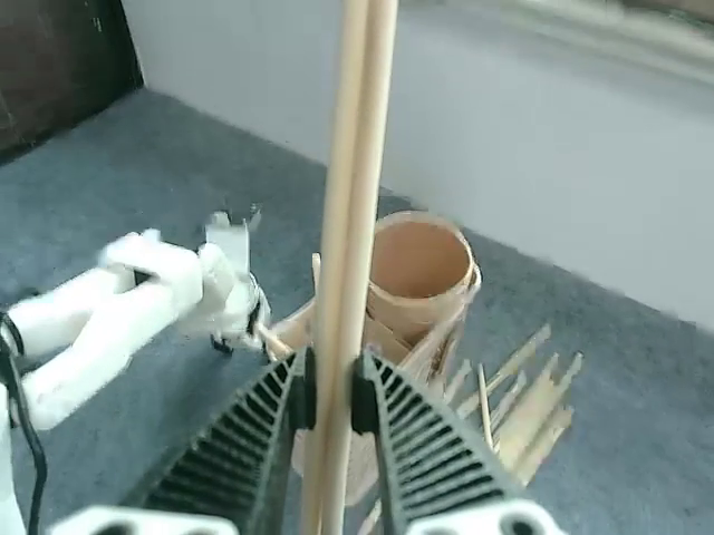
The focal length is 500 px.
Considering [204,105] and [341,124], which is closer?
[341,124]

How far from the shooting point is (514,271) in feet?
1.928

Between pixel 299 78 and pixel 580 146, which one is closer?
pixel 580 146

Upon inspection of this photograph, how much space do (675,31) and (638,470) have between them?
351mm

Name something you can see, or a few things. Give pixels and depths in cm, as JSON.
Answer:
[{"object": "cups", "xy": [421, 269], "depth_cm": 37.6}]

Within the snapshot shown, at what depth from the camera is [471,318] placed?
535 millimetres

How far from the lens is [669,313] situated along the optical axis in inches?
21.69

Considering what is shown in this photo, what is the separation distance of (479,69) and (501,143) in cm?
8.0

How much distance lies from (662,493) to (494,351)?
17.8 centimetres

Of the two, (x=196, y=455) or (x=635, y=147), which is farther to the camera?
(x=635, y=147)

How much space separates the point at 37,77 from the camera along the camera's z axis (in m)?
0.696

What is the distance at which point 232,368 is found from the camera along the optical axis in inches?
18.72

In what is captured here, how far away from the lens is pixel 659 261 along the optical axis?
524 millimetres

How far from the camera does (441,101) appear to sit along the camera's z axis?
0.536 m

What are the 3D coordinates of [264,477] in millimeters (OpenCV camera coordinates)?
(-18, 36, 88)

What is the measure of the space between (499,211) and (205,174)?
0.399 m

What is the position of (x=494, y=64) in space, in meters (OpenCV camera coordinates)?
(0.119, -0.195, 0.481)

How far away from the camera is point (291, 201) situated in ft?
2.181
